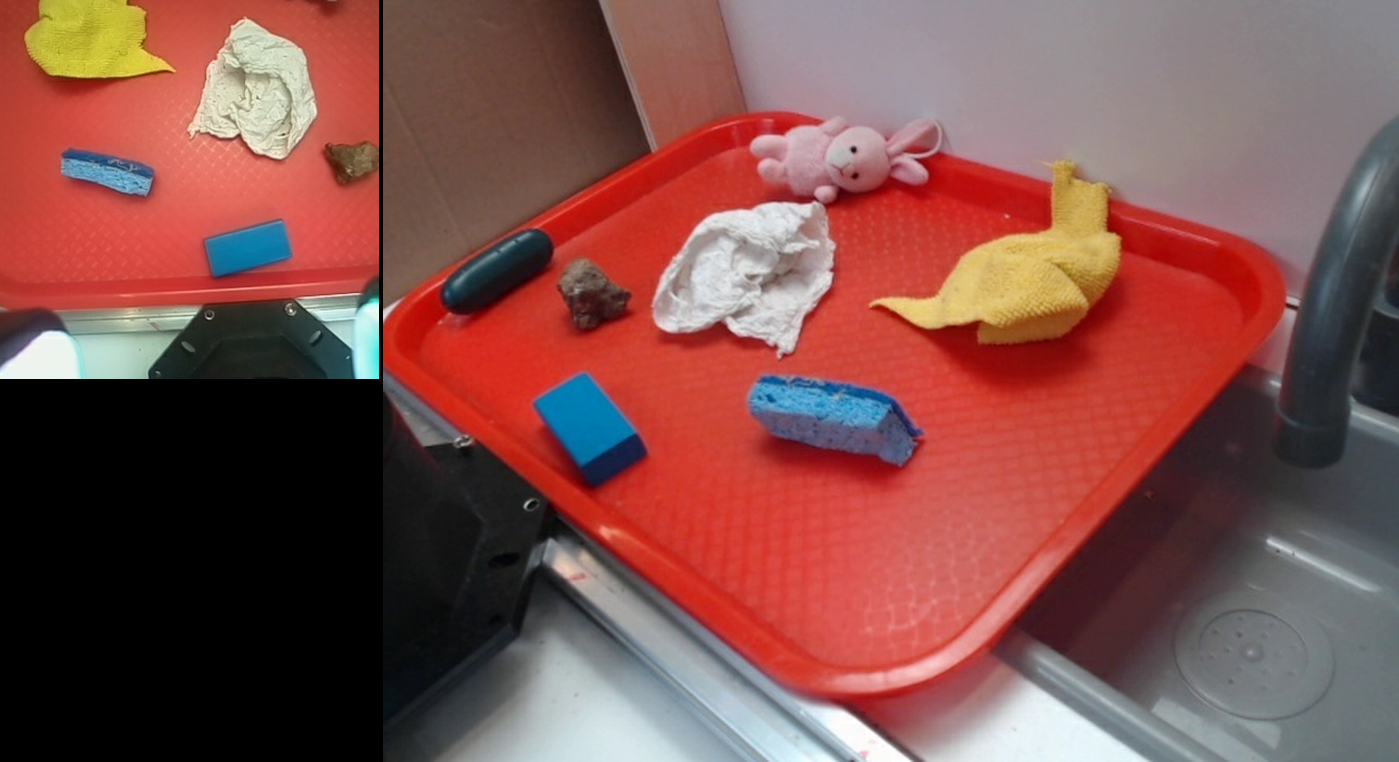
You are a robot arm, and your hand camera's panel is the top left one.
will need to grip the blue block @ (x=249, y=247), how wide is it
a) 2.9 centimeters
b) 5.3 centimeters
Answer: a)
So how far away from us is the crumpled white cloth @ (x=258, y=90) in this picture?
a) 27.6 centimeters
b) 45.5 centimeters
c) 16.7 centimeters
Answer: a)
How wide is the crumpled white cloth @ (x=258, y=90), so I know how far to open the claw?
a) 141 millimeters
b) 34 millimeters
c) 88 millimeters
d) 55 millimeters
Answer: c)
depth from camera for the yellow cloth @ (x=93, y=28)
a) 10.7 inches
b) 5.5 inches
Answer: a)
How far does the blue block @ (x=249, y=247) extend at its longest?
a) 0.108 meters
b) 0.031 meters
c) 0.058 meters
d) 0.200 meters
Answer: c)
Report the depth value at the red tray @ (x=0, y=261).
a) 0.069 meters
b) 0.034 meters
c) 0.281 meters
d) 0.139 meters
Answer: c)
